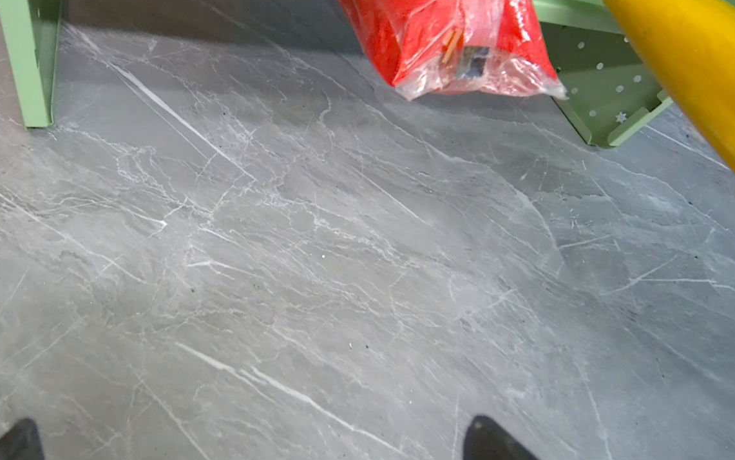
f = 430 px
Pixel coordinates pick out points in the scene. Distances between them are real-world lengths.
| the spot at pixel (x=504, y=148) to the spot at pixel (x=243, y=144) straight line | 246 millimeters. |
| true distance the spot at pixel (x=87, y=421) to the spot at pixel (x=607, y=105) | 505 millimeters. |
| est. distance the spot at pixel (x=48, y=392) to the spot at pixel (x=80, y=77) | 193 millimeters. |
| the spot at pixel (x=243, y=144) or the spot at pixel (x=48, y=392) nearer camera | The spot at pixel (x=48, y=392). |
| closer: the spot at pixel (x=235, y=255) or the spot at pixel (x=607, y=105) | The spot at pixel (x=235, y=255). |
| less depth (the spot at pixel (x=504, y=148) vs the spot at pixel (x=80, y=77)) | The spot at pixel (x=80, y=77). |
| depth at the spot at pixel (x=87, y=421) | 172 millimeters. |
